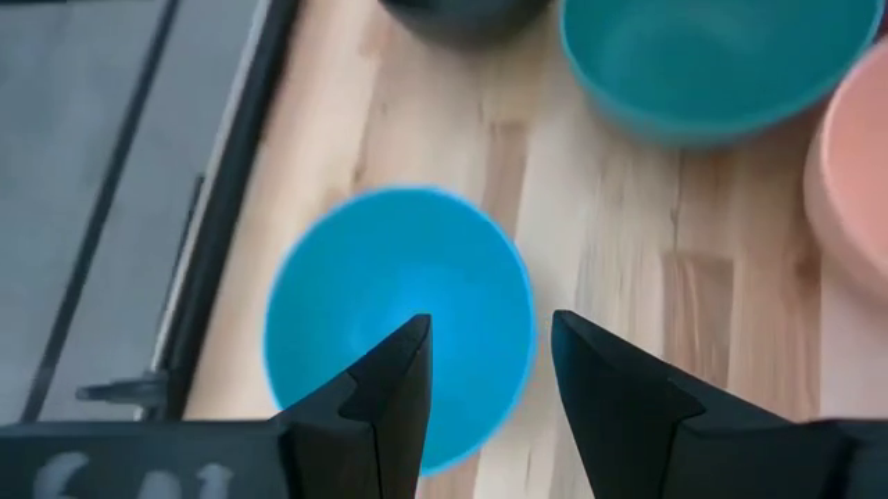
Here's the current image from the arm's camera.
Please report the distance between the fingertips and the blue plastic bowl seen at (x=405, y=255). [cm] Around 18.5 centimetres
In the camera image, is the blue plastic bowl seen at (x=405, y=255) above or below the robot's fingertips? Above
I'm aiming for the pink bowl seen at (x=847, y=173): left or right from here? Right
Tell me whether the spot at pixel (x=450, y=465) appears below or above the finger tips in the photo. Below
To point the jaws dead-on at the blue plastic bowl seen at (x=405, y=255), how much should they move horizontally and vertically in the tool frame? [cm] 3.8 centimetres left, 4.5 centimetres down
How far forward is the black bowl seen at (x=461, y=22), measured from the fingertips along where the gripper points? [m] Around 0.210 metres
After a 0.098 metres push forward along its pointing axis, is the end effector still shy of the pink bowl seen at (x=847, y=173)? Yes
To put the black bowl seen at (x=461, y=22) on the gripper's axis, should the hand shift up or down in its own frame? Up
